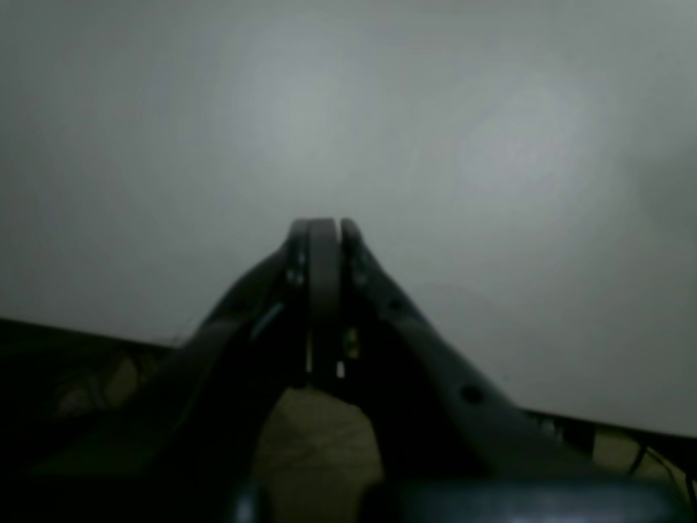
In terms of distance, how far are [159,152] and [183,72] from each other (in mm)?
34

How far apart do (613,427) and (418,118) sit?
0.423 feet

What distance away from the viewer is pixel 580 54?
0.459 feet

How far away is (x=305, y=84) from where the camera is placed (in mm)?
150

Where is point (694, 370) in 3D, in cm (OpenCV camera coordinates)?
(11.7, 3.7, 14.0)

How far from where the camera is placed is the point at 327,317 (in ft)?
0.317

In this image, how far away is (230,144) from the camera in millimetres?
154

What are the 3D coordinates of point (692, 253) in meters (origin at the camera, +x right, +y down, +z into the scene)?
(0.114, -0.003, 0.139)

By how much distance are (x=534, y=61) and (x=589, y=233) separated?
6.3 centimetres

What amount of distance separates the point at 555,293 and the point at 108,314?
0.577 ft

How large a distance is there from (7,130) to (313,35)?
14.5 centimetres

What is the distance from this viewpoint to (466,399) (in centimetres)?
6.3

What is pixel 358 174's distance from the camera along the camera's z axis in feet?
0.486

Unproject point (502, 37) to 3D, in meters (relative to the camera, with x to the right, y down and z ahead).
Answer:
(0.053, -0.079, 0.142)

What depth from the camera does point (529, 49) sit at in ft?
0.464

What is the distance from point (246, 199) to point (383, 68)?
71mm

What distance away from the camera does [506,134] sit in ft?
0.469

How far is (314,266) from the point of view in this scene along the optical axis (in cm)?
10.1
